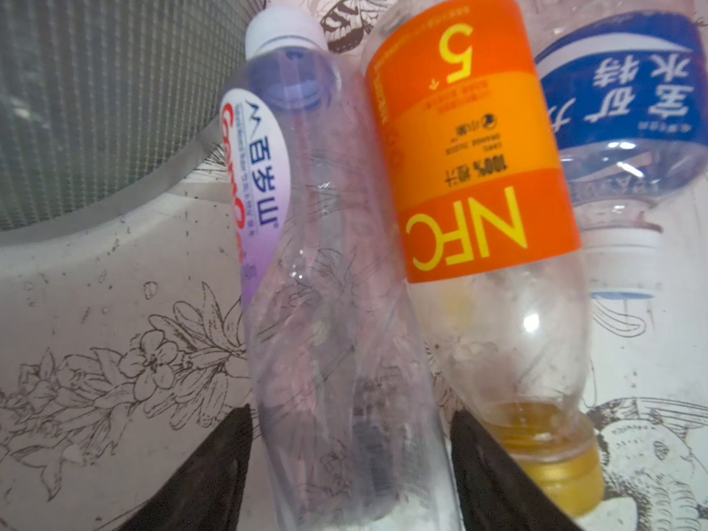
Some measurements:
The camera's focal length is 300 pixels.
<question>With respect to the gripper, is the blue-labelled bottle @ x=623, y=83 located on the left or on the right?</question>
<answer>right</answer>
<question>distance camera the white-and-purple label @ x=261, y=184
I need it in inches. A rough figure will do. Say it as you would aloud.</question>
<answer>three inches</answer>
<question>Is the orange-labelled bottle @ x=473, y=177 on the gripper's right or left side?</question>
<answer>right</answer>
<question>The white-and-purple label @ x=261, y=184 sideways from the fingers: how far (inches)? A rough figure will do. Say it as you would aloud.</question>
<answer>left one inch</answer>
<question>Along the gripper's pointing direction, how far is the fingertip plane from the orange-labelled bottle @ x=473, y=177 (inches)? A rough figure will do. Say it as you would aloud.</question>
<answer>one inch</answer>
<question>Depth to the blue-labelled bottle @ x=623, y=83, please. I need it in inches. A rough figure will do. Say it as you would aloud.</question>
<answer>four inches</answer>
